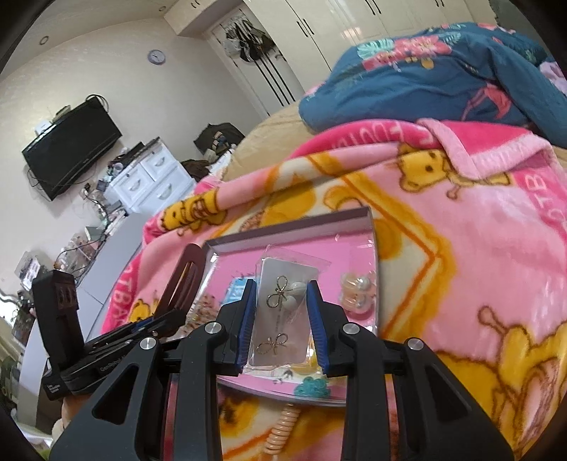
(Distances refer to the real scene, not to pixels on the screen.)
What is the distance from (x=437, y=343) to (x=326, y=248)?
0.191 meters

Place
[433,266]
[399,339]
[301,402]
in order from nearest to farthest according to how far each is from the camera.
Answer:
[301,402] < [399,339] < [433,266]

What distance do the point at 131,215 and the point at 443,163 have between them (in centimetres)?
146.9

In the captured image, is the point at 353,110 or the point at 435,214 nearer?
the point at 435,214

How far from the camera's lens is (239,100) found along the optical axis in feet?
8.964

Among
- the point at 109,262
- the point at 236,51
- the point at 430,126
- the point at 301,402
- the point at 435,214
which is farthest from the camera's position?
the point at 236,51

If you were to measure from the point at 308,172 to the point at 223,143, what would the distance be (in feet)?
6.256

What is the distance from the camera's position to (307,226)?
12.38 inches

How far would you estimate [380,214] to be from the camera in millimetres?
290

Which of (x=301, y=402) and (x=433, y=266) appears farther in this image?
(x=433, y=266)

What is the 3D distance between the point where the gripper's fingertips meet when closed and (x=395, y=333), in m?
0.134

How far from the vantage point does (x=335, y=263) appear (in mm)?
271

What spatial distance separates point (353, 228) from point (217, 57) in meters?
3.529

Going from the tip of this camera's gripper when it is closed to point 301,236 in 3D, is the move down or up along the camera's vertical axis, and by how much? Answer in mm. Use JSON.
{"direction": "up", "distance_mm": 32}

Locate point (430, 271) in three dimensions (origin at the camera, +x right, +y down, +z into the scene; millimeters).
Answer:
(160, 41, 192)

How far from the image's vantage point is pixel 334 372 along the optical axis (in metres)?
0.065

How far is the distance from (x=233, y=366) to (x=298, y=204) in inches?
14.08

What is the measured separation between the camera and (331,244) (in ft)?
0.981

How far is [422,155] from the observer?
0.291 metres

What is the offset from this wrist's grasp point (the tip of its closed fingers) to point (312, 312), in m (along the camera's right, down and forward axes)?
(0.014, 0.002, -0.030)

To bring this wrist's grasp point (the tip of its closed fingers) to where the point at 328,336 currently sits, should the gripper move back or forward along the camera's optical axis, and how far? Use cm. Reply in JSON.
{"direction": "back", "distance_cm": 5.3}

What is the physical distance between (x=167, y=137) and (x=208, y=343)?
221.2cm

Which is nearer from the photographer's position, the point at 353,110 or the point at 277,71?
the point at 353,110

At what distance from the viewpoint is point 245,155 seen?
0.886 m

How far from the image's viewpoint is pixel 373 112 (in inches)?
14.28

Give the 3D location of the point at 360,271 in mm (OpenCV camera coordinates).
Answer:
(94, 45, 244)

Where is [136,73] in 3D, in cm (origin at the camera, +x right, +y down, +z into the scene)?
(-145.3, -160.0, 135.4)
